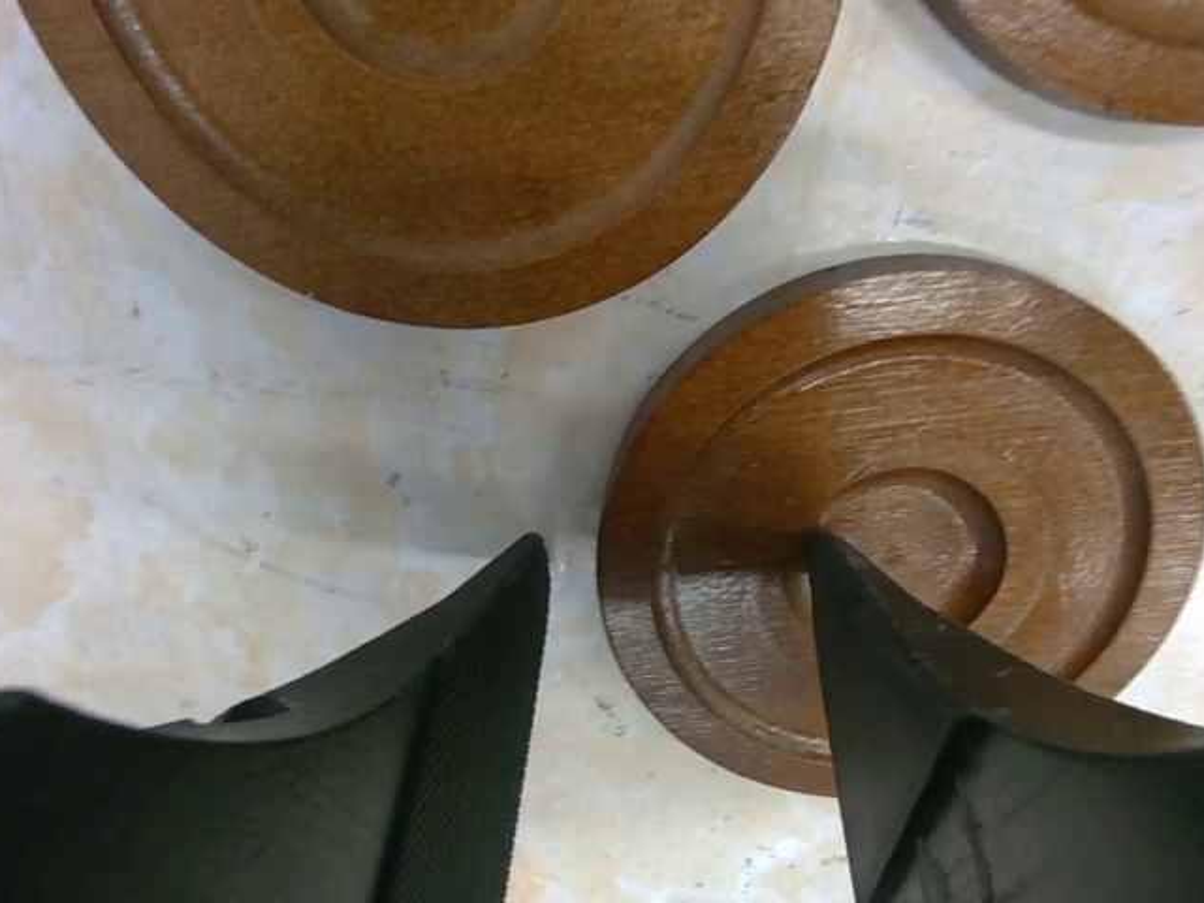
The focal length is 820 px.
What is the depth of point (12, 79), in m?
0.118
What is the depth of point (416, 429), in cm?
14.3
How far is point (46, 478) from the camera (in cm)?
14.4
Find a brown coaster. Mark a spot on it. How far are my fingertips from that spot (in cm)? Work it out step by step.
Where the fingertips would meet: pixel (679, 557), depth ≈ 14.9 cm
Brown coaster: pixel (917, 405), depth ≈ 13.6 cm
Forward = object depth − fingertip depth = 13.6 − 14.9 = -1.3 cm
Right of the fingertips ≈ 4.0 cm
Down from the fingertips ≈ -2.7 cm
Straight-line distance = √(forward² + right² + down²) = √((-1.3)² + 4.0² + (-2.7)²) = 5.0 cm
